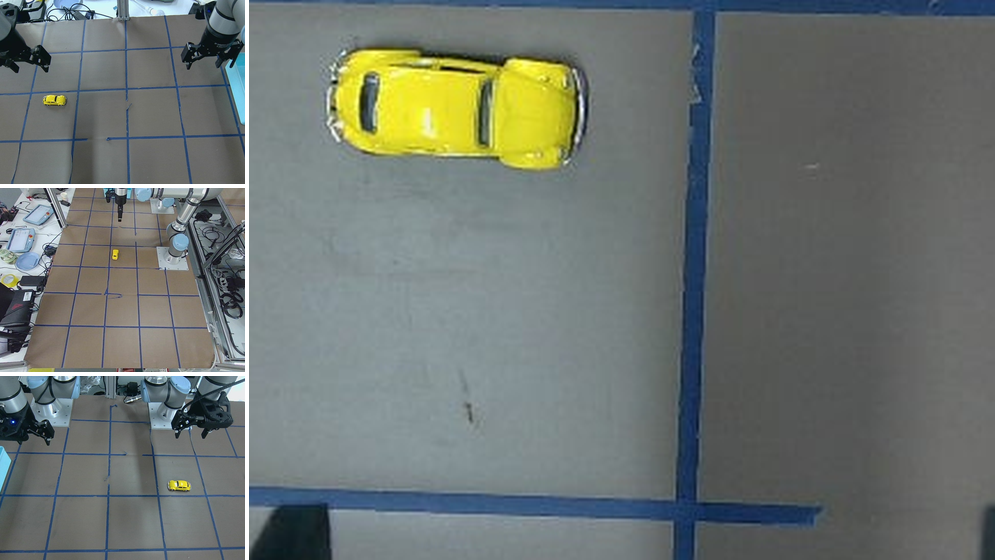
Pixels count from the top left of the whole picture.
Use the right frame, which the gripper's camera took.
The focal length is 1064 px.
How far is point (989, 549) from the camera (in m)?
0.141
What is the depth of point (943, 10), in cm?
47.2
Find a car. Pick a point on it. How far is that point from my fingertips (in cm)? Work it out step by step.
Where the fingertips would meet: at (647, 530), depth ≈ 16.0 cm
Car: at (456, 103), depth ≈ 44.7 cm
Ahead = object depth - fingertip depth = 44.7 - 16.0 = 28.7 cm
Right of the fingertips ≈ -5.8 cm
Down from the fingertips ≈ -7.6 cm
Total distance = sqrt(ahead^2 + right^2 + down^2) = sqrt(28.7^2 + (-5.8)^2 + (-7.6)^2) = 30.3 cm
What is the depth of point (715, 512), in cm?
50.1
